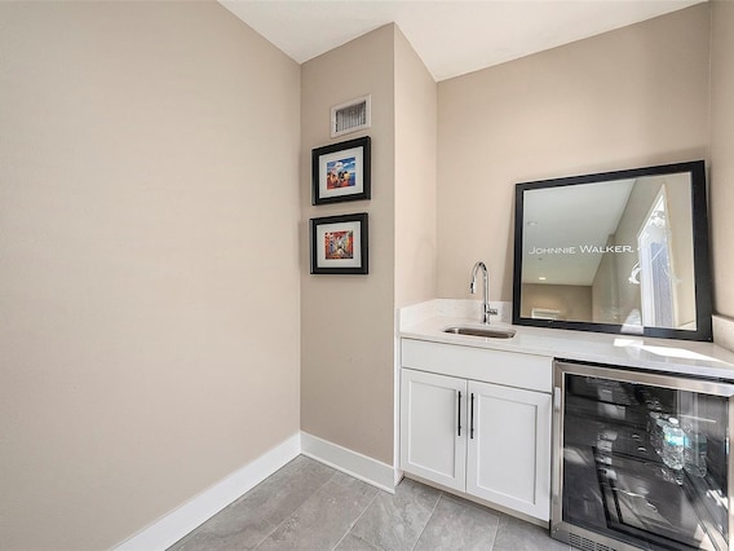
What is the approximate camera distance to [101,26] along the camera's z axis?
4.10ft

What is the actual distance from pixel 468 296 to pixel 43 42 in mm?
2350

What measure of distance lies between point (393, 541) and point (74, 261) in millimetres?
1789

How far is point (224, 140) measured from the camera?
1685mm

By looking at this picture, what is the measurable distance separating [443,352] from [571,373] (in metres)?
0.59

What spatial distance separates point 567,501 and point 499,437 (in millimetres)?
372

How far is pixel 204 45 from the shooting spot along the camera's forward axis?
5.24 ft

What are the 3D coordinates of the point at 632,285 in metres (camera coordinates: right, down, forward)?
(1.48, 0.05, 1.59)

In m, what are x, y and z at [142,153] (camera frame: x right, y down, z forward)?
(-0.97, -0.53, 1.37)

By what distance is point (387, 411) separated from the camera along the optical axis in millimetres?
1770

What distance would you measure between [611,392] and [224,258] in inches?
78.3

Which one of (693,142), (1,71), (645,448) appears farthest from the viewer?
(693,142)

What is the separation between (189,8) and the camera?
1.53m

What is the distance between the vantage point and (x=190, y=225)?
1.54 m

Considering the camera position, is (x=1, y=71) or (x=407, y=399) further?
(x=407, y=399)

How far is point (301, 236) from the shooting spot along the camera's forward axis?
84.1 inches

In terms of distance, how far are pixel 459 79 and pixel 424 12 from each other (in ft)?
2.10

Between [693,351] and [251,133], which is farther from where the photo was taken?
[251,133]

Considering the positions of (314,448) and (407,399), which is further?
(314,448)

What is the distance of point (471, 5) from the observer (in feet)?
5.19

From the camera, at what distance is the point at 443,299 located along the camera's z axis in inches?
88.3

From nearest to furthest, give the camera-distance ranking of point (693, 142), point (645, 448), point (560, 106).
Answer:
point (645, 448) < point (693, 142) < point (560, 106)

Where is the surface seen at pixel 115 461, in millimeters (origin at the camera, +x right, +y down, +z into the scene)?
(-1030, 766, 1299)
